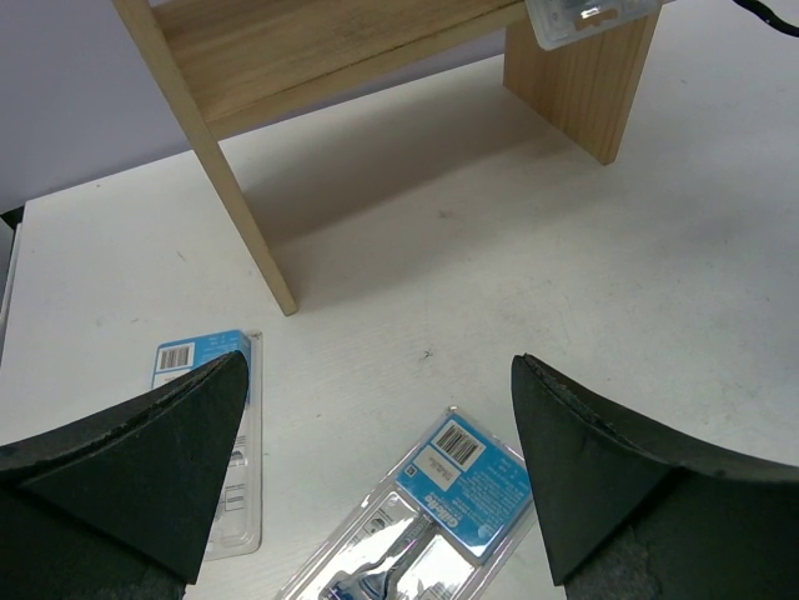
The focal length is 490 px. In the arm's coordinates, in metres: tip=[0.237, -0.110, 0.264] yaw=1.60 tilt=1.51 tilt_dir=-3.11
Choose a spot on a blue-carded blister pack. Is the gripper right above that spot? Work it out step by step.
Blue-carded blister pack: at (433, 531)
Spot straight below the gripper: (430, 532)
Gap right in the image ≈ 0.003 m
Gap up in the image ≈ 0.000 m
Image right, in the arm's axes = (cos(yaw), sin(yaw)) = (cos(1.60), sin(1.60)) = (-0.029, 1.000)
Image up, in the arm's axes = (-sin(yaw), cos(yaw)) = (-1.000, -0.029)
Move = gap right · image right + gap up · image up = 0.003 · (-0.029, 1.000) + 0.000 · (-1.000, -0.029) = (0.000, 0.003) m
Goal = tip + move = (0.237, -0.110) + (0.000, 0.003) = (0.237, -0.107) m
Length of the move = √(0.000² + 0.003²) = 0.003 m
Lined up (within 0.02 m)? 0.003 < 0.02, so yes
